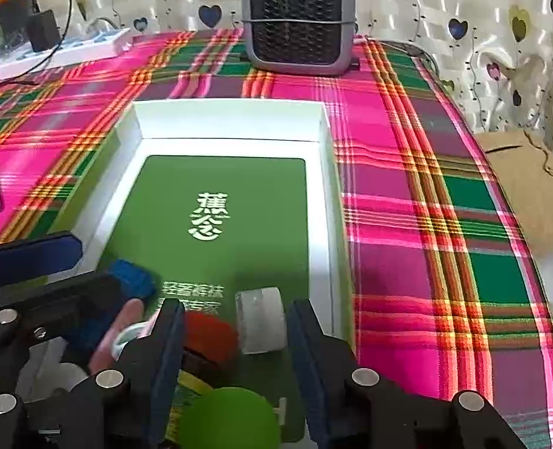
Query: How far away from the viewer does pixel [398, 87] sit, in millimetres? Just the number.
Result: 360
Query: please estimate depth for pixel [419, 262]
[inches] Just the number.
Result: 7.6
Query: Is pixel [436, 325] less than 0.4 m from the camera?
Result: yes
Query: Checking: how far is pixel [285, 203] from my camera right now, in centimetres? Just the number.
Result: 22.3
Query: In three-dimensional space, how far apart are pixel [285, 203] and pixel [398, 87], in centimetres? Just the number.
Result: 23.3
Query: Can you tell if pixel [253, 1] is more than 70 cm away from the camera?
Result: no
